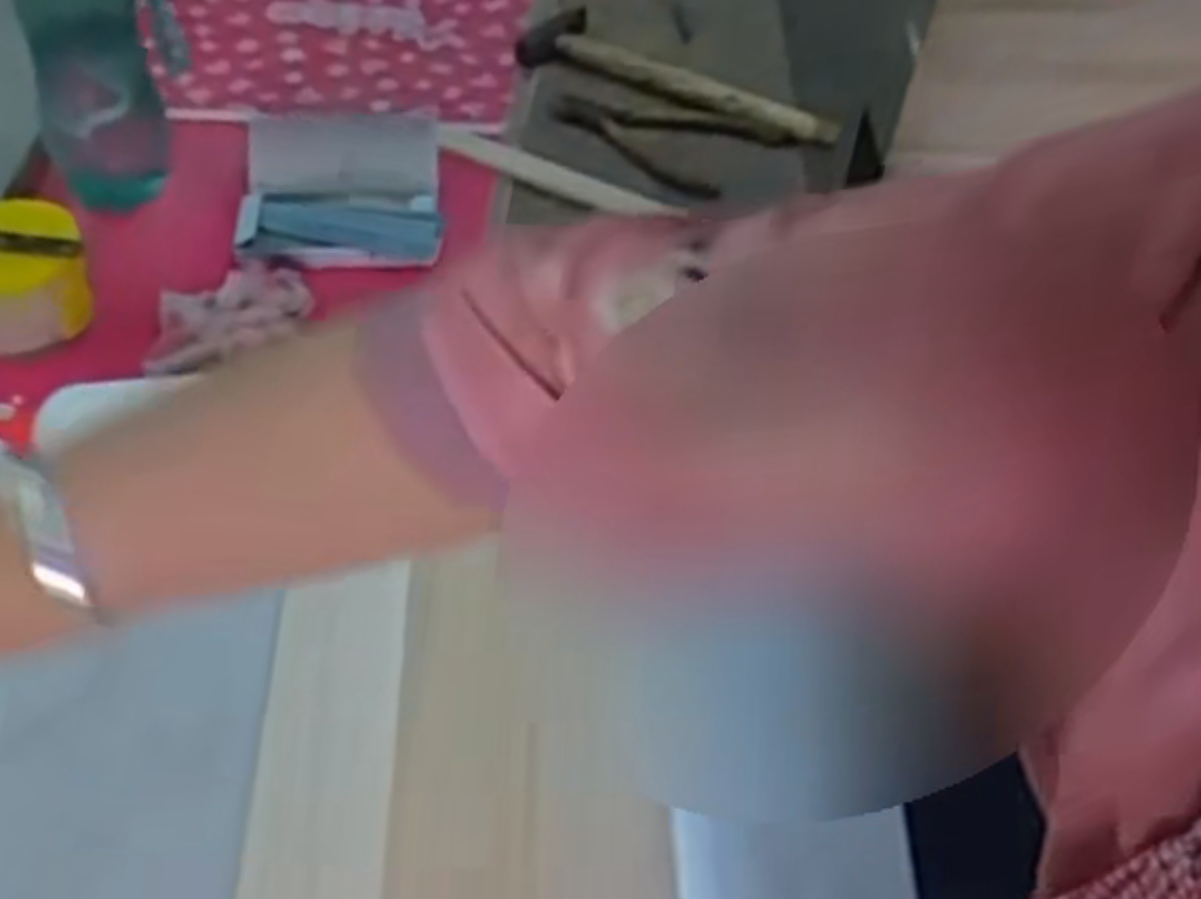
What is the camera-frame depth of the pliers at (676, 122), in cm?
91.4
